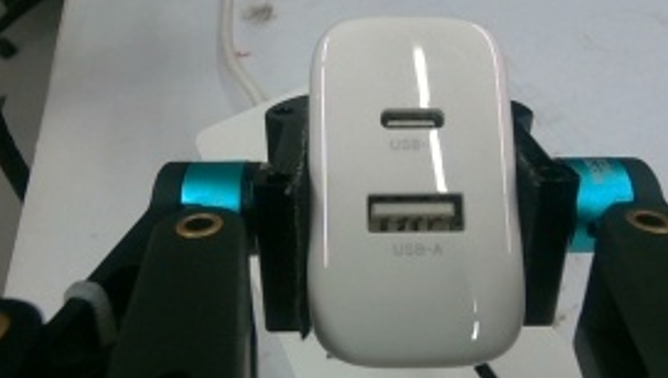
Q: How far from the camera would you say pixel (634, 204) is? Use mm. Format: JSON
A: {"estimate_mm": 78}
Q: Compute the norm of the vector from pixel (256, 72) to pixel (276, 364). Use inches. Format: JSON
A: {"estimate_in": 8.4}
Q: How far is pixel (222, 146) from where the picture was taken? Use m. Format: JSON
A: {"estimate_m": 0.277}
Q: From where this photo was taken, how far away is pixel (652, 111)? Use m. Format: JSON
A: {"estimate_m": 0.280}
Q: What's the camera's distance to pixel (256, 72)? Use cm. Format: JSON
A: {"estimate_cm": 37.0}
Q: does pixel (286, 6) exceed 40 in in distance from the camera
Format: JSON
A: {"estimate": false}
